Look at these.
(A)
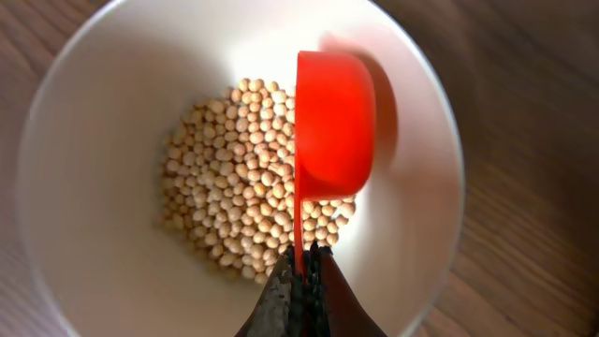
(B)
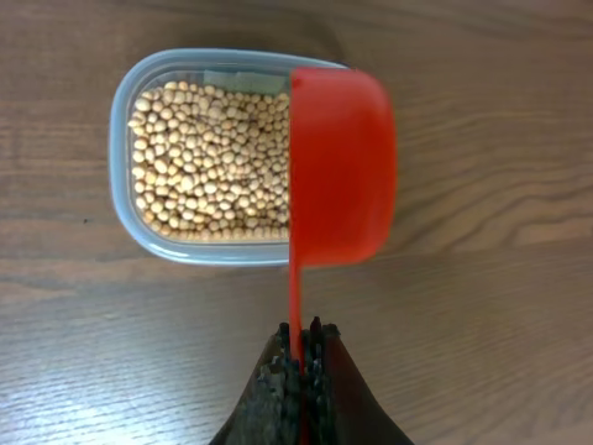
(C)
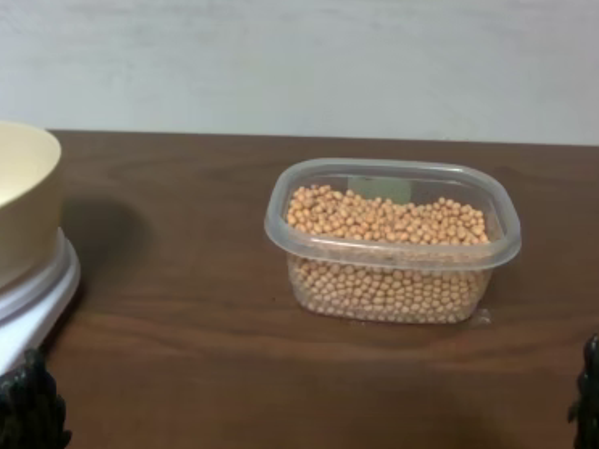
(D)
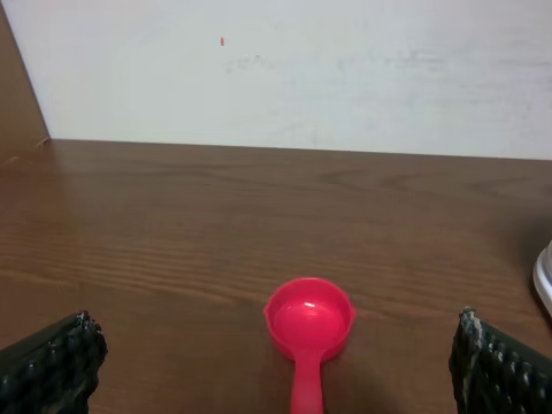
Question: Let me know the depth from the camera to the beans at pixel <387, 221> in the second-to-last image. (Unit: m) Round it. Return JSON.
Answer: {"answer_m": 0.36}

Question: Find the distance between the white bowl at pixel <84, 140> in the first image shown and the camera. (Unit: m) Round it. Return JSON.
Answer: {"answer_m": 0.13}

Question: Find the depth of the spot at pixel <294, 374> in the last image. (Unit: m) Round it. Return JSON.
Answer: {"answer_m": 0.25}

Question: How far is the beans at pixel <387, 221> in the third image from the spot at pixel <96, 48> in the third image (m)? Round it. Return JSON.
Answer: {"answer_m": 0.41}

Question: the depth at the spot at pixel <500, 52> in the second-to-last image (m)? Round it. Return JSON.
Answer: {"answer_m": 0.55}

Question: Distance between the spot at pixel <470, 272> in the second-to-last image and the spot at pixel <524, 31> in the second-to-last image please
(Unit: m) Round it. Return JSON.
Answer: {"answer_m": 0.35}

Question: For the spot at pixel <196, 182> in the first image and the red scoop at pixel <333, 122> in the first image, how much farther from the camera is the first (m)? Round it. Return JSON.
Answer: {"answer_m": 0.07}

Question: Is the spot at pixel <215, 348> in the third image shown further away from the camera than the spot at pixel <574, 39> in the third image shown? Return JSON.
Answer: {"answer": false}

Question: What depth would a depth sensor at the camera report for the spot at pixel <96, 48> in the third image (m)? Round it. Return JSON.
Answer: {"answer_m": 0.58}

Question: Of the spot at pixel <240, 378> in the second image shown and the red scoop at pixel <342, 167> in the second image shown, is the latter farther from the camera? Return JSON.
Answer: {"answer": false}

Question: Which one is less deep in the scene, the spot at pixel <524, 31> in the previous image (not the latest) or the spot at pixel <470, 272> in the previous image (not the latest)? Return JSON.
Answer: {"answer": "spot at pixel <470, 272> in the previous image (not the latest)"}

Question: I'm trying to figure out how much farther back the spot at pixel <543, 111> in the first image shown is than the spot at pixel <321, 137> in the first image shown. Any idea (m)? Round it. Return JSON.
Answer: {"answer_m": 0.10}

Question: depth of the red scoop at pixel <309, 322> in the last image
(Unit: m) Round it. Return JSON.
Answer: {"answer_m": 0.29}

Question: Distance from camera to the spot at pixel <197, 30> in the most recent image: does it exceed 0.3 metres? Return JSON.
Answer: {"answer": true}

